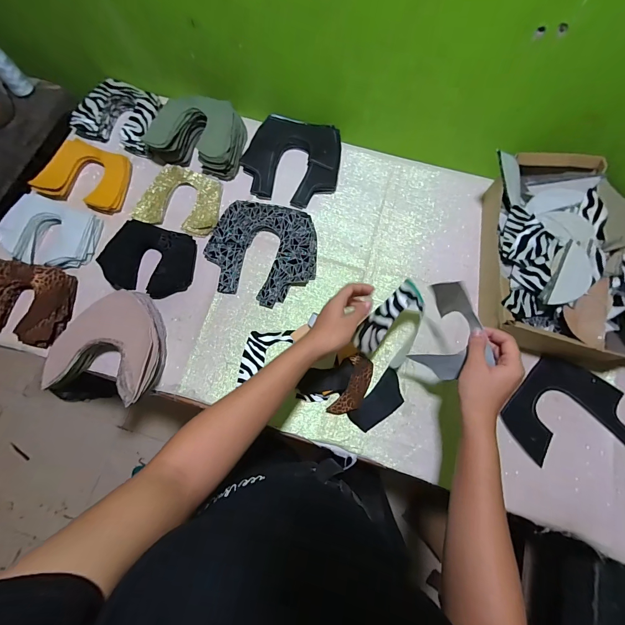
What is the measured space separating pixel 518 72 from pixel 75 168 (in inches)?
32.16

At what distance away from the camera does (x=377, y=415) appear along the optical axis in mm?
552

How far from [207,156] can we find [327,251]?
0.297m

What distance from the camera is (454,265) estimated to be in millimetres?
642

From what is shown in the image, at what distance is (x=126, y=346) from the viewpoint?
528 millimetres

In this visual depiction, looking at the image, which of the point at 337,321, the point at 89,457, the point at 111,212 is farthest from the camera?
the point at 89,457

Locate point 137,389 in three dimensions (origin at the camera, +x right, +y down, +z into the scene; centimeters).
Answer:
(-26.6, 11.7, 50.1)

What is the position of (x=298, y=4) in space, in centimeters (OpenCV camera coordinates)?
(-2.3, -49.1, 52.5)

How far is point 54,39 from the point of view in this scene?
709 millimetres

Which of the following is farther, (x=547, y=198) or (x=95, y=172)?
(x=95, y=172)

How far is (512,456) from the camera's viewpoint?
0.536 m

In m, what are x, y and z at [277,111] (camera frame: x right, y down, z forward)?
(-0.077, -0.439, 0.718)

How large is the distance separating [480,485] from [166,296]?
0.554 metres

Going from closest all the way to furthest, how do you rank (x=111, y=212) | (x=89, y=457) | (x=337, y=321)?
(x=337, y=321)
(x=111, y=212)
(x=89, y=457)

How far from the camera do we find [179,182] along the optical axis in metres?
0.674

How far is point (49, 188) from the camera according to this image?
0.636 meters

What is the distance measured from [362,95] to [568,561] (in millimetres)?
975

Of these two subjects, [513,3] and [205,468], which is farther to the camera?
[513,3]

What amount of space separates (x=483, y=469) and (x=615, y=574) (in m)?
0.513

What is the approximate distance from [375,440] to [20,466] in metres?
1.394

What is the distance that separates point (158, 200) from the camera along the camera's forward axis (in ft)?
2.172

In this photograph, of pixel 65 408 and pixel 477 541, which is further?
pixel 65 408

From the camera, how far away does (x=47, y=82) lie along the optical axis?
30.84 inches
